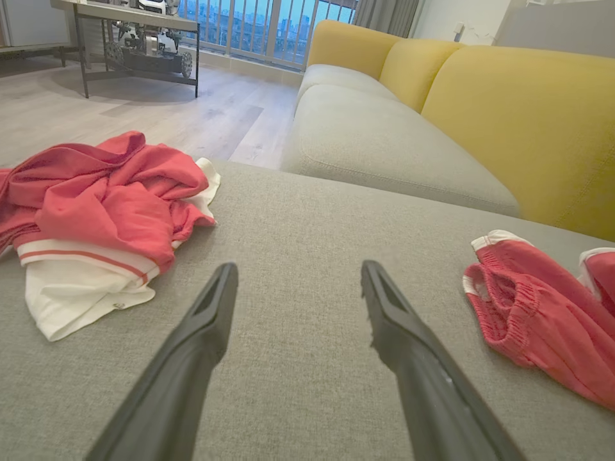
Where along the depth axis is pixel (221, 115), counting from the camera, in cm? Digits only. 202.3
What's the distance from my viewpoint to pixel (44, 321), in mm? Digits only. 188
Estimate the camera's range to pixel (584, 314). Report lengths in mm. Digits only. 249
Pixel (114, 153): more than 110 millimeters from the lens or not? Yes.
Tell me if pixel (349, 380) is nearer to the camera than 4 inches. No.
